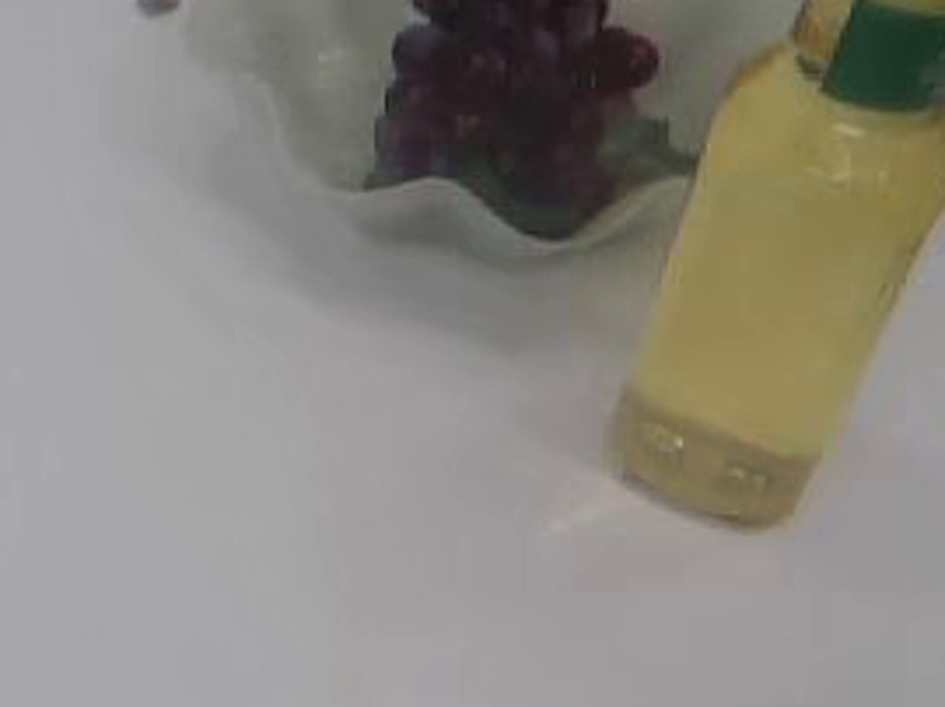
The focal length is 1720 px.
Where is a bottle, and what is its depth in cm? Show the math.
Position in the image: (796, 253)
Edges: (718, 109), (938, 216)
Span in the image = √((938 - 718)² + (216 - 109)²) = 245 px
Physical span ≈ 5.7 cm
Depth = focal length · physical span / span in the image = 1720 · 5.7 / 245 = 40.0 cm
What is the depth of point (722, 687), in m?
0.47
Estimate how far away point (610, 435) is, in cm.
51.6
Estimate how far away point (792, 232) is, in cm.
43.0
